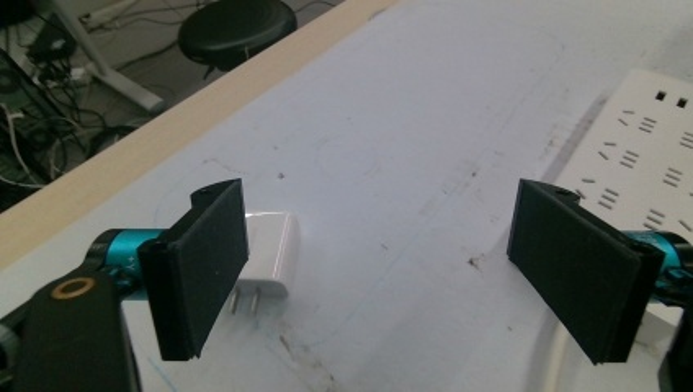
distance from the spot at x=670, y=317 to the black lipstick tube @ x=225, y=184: No black lipstick tube visible.
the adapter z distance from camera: 21.1cm.
